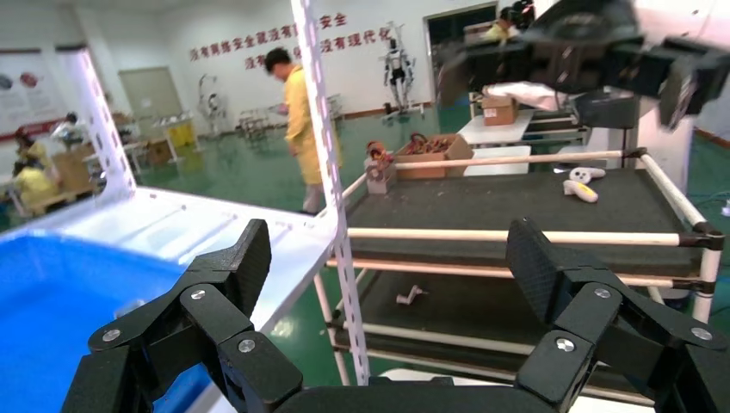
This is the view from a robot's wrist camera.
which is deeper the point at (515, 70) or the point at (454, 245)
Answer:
The point at (454, 245)
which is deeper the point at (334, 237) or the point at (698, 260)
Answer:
The point at (698, 260)
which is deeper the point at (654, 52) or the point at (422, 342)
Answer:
The point at (422, 342)
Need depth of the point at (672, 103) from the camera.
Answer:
Approximately 171 millimeters
